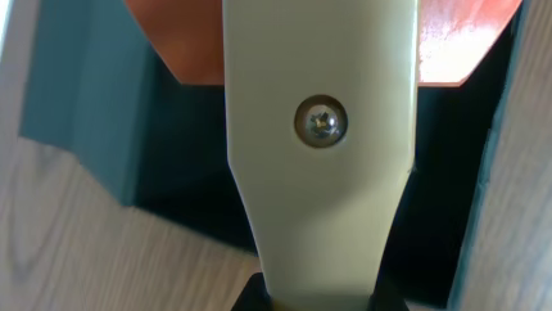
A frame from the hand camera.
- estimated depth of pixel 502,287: 22 centimetres
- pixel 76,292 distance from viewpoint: 39 centimetres
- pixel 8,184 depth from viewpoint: 43 centimetres
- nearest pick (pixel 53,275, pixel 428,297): pixel 428,297
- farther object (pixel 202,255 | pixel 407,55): pixel 202,255
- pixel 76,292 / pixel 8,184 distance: 13 centimetres
